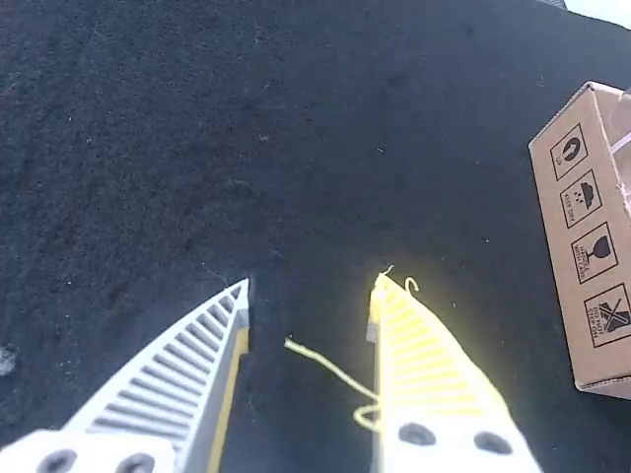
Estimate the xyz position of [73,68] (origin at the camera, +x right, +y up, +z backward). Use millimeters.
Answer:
(-123, 86, -241)

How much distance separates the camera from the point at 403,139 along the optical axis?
0.266 metres

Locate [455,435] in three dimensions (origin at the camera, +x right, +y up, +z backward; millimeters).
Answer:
(26, -35, -77)

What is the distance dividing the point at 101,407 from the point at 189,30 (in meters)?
0.248

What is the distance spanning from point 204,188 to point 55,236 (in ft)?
0.220

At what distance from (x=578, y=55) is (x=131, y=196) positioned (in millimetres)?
348

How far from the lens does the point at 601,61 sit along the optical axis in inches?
13.90

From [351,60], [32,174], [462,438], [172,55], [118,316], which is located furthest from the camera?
[351,60]

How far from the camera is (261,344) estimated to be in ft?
0.614

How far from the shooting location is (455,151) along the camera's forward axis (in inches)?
10.61

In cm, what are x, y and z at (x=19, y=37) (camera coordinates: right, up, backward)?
(-15.5, 10.5, -24.4)

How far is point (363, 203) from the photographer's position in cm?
23.6

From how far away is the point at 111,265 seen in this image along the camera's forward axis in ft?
0.622

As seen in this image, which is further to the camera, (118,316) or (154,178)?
(154,178)

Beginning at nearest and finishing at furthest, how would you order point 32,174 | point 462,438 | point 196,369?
point 462,438
point 196,369
point 32,174

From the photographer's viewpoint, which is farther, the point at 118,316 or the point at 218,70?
the point at 218,70

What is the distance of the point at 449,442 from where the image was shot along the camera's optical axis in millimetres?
76

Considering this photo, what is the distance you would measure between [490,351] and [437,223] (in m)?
0.069

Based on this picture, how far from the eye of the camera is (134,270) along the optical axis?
0.626 feet

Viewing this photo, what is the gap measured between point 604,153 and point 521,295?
8.2 cm

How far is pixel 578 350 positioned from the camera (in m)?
0.215

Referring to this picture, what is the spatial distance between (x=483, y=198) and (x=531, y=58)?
15.2cm

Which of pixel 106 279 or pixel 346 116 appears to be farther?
pixel 346 116
